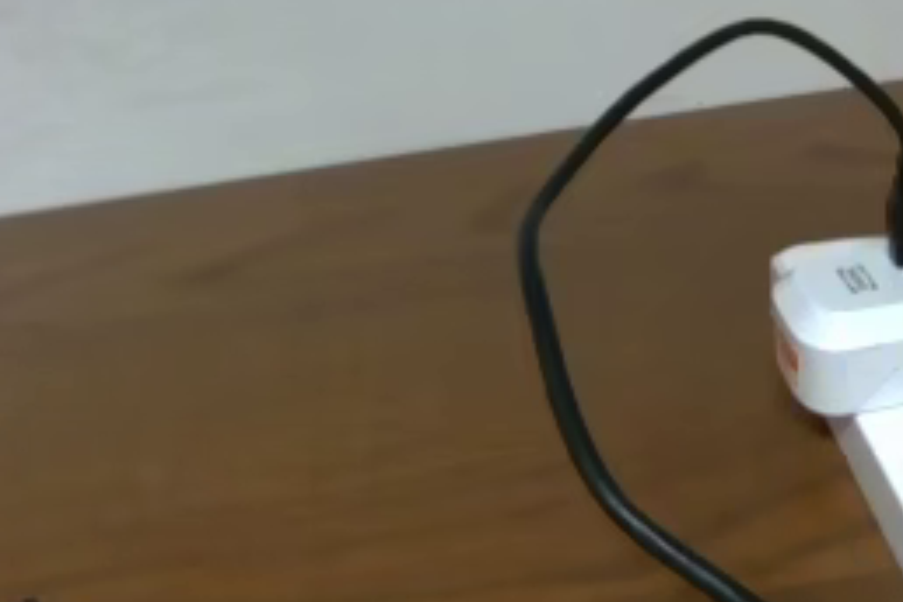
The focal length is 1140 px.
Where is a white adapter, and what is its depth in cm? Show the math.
Pixel: (890, 330)
Endpoints: (885, 243), (900, 399)
Size in pixels = sqrt((900 - 885)**2 + (399 - 243)**2) = 157 px
Actual size ~ 4.9 cm
Distance from the camera = focal length * actual size / size in pixels = 1140 * 4.9 / 157 = 35.6 cm
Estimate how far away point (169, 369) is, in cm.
45.5
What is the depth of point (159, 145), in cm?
59.4
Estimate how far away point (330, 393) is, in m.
0.428
